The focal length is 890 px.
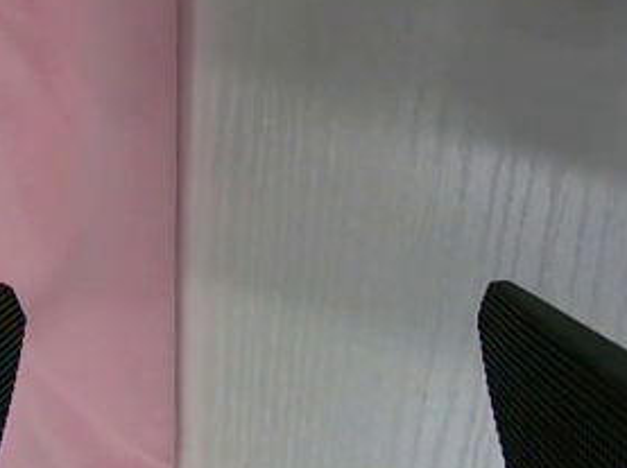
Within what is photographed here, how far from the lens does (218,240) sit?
218 millimetres

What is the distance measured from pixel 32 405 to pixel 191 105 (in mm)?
110

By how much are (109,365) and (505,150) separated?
12.1 cm

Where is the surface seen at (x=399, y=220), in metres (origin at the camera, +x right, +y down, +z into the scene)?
(0.019, -0.003, 0.201)

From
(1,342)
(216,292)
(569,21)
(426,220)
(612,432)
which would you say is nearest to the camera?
(612,432)

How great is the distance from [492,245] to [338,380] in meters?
0.056

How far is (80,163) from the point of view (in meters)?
0.217

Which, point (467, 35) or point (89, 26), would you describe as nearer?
point (467, 35)

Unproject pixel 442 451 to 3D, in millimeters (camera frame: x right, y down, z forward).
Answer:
(32, 54, 225)

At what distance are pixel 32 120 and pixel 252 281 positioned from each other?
0.223ft

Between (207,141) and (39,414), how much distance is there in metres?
0.105

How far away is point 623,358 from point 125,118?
0.134 meters

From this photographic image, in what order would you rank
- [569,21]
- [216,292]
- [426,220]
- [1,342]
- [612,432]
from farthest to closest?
1. [216,292]
2. [426,220]
3. [569,21]
4. [1,342]
5. [612,432]

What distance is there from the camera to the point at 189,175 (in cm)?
21.3

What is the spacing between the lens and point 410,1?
179 mm

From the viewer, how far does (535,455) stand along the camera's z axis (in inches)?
4.97

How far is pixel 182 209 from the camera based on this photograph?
21.8cm

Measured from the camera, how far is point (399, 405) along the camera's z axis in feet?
0.731

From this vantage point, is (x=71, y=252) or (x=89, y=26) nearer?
(x=89, y=26)

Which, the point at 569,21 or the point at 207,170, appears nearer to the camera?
the point at 569,21

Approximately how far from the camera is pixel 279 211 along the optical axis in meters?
0.209

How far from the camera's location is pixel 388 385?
0.725ft

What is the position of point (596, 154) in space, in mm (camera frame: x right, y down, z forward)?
(57, -16, 181)
